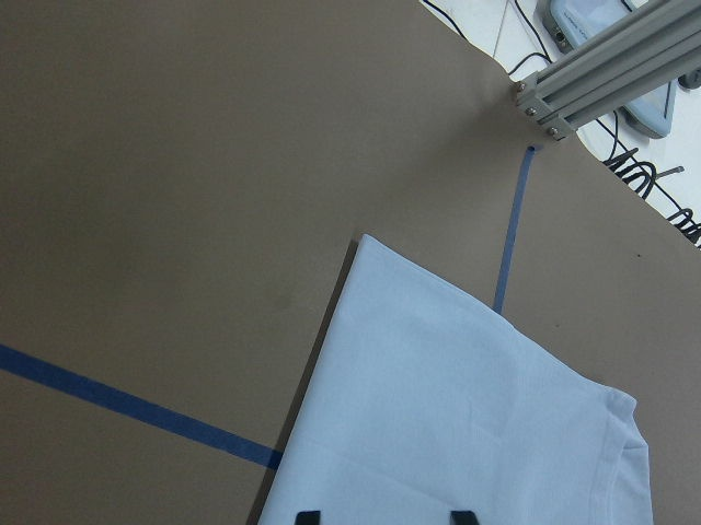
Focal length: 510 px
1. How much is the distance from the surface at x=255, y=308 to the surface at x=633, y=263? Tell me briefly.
About 44.0 cm apart.
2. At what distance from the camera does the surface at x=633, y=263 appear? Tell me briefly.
Close to 55.5 cm.
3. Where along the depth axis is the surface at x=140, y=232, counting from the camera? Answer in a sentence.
It's about 28.5 cm away.
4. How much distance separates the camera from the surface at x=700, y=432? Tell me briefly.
54.7 cm from the camera.
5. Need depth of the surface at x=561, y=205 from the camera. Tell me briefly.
Maybe 50.7 cm.
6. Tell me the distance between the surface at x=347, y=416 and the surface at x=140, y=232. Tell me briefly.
Approximately 16.8 cm.
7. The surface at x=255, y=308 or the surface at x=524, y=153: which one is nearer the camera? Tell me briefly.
Looks like the surface at x=255, y=308.
